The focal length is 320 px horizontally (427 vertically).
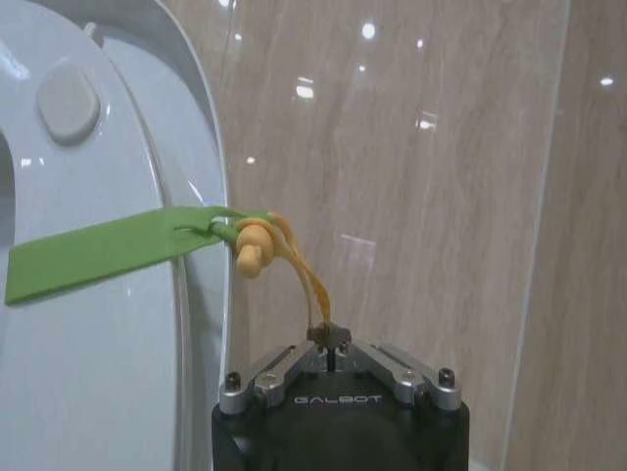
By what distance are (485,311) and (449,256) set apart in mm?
98

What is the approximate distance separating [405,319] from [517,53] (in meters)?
0.433

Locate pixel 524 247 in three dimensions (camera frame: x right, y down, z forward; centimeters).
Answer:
(37.9, 0.8, 57.4)

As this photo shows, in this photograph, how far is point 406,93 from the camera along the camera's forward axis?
595 mm

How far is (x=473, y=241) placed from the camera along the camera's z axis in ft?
1.898

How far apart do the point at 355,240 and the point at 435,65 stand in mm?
294

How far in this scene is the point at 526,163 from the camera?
58.0 cm

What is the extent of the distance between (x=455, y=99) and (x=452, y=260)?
0.227 m

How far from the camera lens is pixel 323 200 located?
0.590 meters

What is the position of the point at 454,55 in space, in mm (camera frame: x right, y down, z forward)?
(260, -265, 596)

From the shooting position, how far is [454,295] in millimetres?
574

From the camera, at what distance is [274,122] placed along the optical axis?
1.954 ft

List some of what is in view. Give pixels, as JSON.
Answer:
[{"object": "yellow band", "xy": [318, 289]}]

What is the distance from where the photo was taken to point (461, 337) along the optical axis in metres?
0.572

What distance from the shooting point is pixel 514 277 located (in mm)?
573
